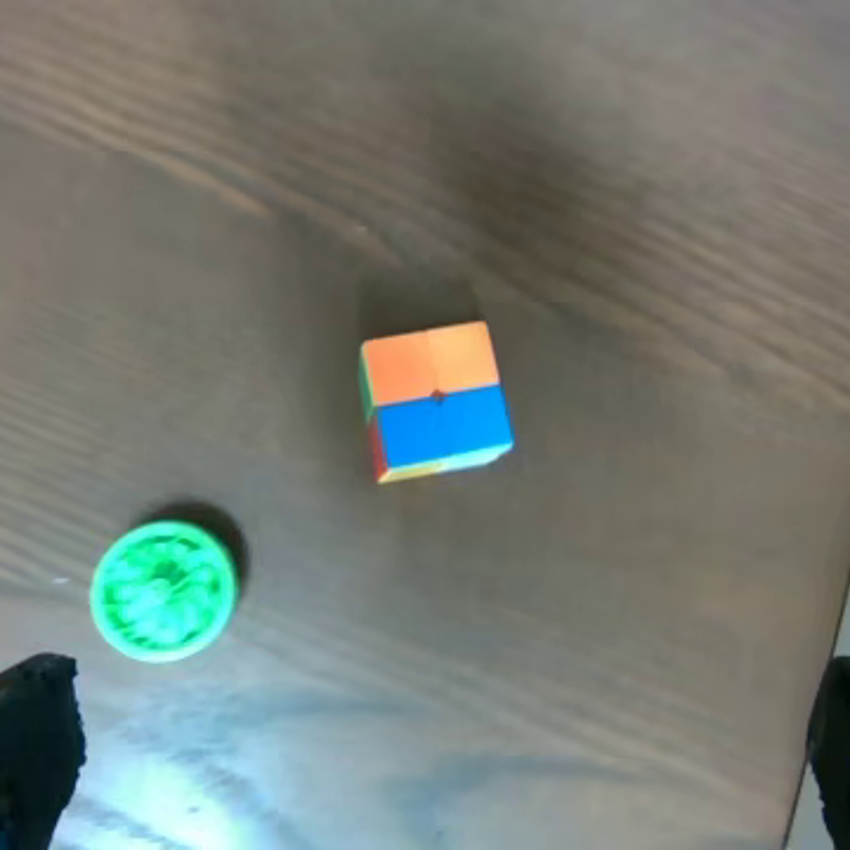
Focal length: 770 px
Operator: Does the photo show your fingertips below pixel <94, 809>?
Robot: No
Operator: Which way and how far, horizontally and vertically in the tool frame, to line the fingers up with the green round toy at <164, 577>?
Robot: Left 0.101m, down 0.105m
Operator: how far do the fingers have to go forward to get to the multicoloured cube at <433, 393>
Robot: Around 0.192m
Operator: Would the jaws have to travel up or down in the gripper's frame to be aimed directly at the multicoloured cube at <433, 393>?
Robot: Down
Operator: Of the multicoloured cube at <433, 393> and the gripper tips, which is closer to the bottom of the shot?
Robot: The gripper tips
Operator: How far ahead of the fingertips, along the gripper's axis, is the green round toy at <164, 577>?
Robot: Around 0.161m
